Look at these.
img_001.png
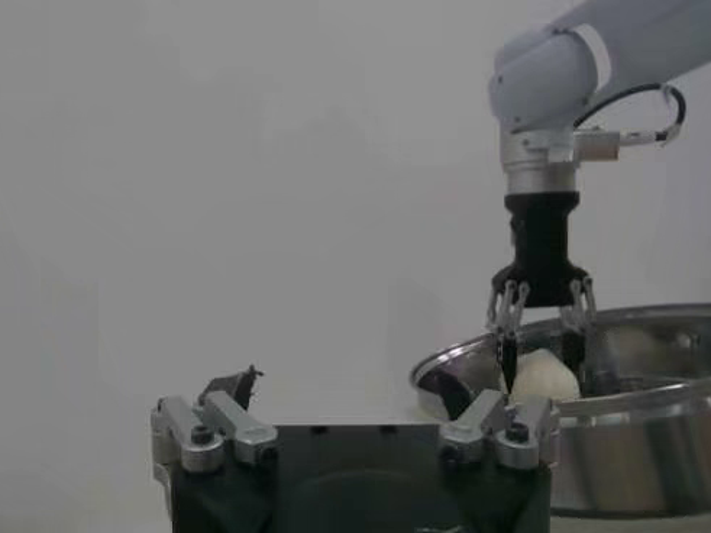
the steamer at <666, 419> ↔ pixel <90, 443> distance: 0.666m.
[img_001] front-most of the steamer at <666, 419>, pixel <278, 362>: The steamer at <666, 419>.
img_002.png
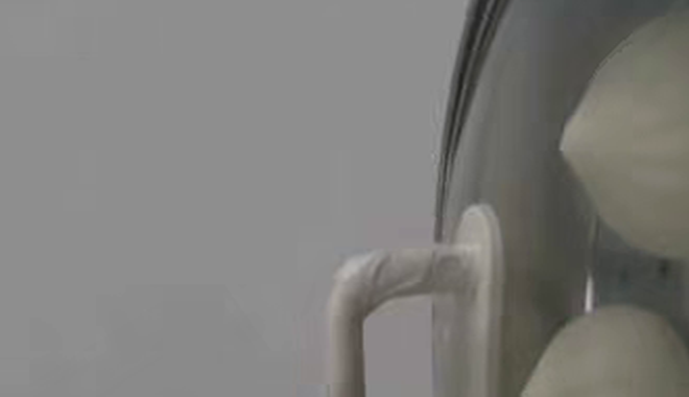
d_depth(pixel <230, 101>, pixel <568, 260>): 0.213m.
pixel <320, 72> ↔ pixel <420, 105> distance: 0.077m.
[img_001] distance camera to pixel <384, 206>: 0.712m.
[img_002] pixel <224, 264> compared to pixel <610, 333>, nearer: Pixel <610, 333>.
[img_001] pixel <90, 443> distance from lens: 0.631m.
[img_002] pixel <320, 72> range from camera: 0.513m.
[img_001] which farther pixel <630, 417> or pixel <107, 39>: Pixel <107, 39>.
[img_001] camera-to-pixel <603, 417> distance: 0.287m.
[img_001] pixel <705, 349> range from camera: 0.453m.
